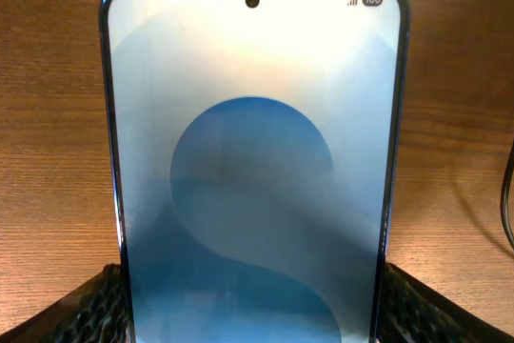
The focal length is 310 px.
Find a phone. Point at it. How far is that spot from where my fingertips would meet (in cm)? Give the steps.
Where the fingertips would meet: pixel (251, 281), depth ≈ 9.5 cm
Phone: pixel (255, 84), depth ≈ 7.4 cm
Forward = object depth - fingertip depth = 7.4 - 9.5 = -2.1 cm
Right of the fingertips ≈ 0.1 cm
Down from the fingertips ≈ -5.5 cm
Straight-line distance = √(forward² + right² + down²) = √((-2.1)² + 0.1² + (-5.5)²) = 5.9 cm
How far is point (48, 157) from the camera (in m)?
0.194
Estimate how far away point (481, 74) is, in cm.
24.9
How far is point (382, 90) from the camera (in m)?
0.077
